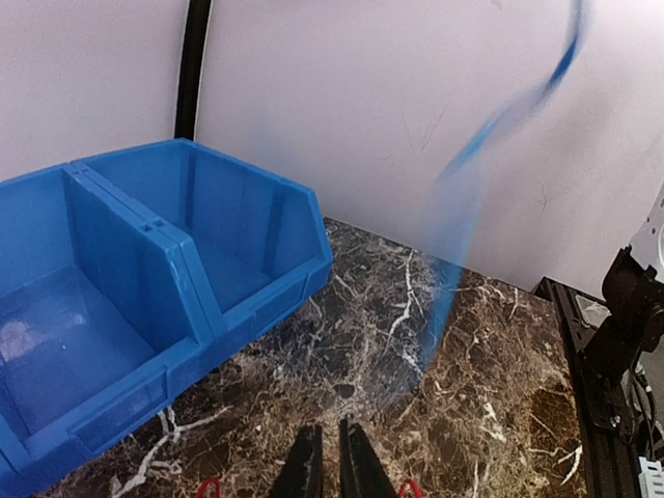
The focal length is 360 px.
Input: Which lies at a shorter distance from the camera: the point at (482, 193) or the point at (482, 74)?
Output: point at (482, 74)
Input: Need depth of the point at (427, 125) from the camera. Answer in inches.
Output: 19.8
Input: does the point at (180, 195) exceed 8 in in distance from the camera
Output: Yep
